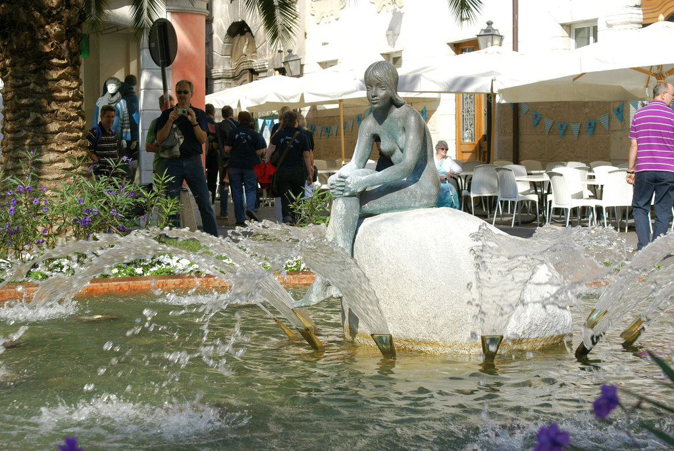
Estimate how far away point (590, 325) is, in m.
5.266
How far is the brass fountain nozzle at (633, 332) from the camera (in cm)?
560.5
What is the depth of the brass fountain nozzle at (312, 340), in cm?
542.6
